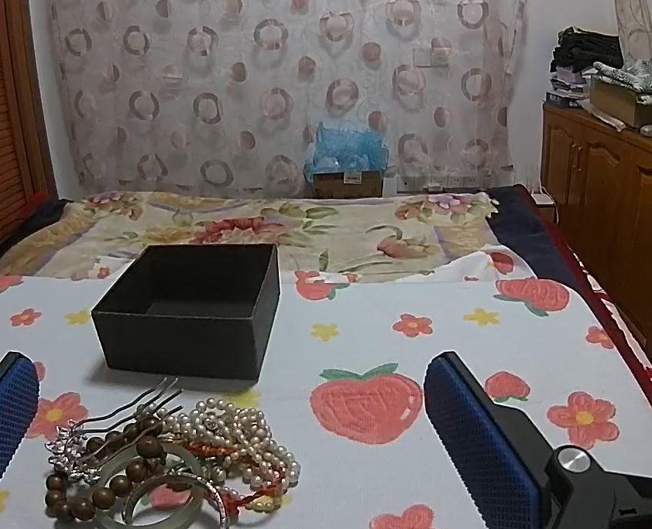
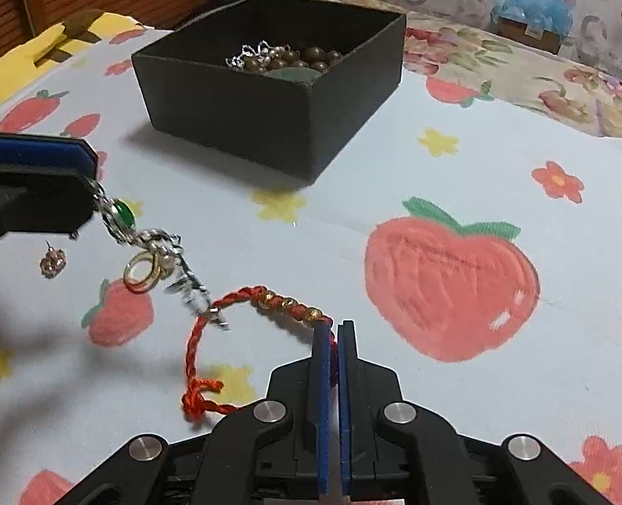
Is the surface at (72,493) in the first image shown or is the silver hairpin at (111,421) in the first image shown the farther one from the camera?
That would be the silver hairpin at (111,421) in the first image shown.
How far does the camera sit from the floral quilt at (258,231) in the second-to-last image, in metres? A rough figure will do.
Estimated at 1.4 metres.
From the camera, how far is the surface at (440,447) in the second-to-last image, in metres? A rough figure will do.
0.3 metres.
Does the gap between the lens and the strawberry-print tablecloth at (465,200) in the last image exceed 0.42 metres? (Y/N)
N.
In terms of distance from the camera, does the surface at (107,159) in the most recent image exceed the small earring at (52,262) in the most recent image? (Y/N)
Y.
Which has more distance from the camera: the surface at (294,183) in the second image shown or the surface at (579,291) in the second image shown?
Farther: the surface at (294,183) in the second image shown
